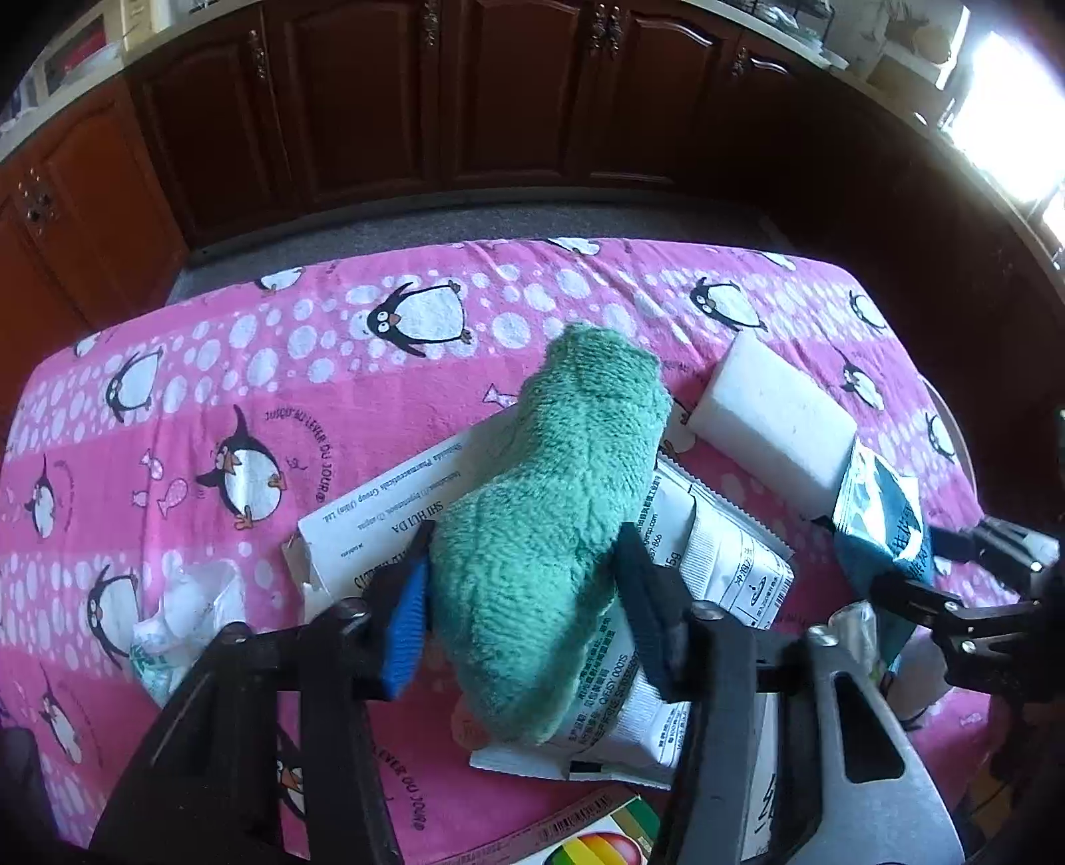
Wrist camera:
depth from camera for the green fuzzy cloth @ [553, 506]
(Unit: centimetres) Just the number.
10.5
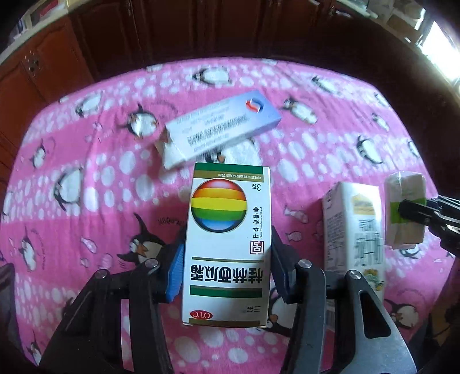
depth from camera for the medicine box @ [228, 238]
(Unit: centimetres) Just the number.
9.7
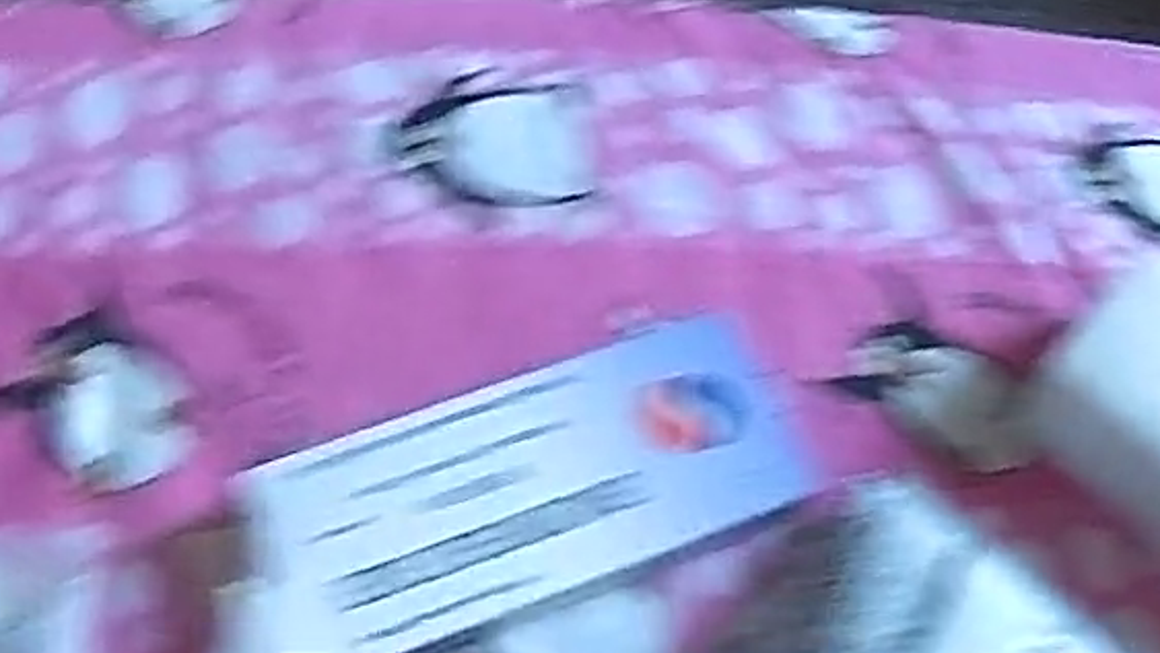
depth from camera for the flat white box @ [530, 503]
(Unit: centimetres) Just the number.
24.2
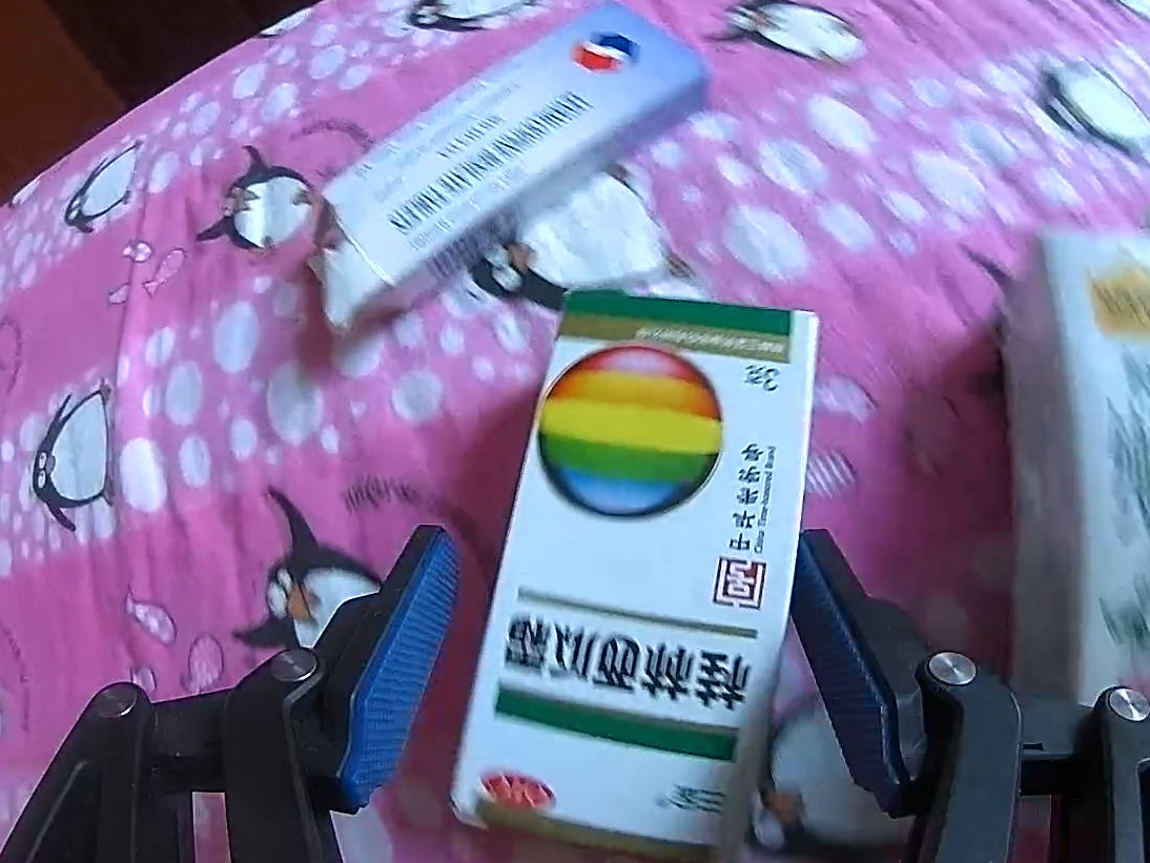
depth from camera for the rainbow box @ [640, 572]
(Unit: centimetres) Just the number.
10.4
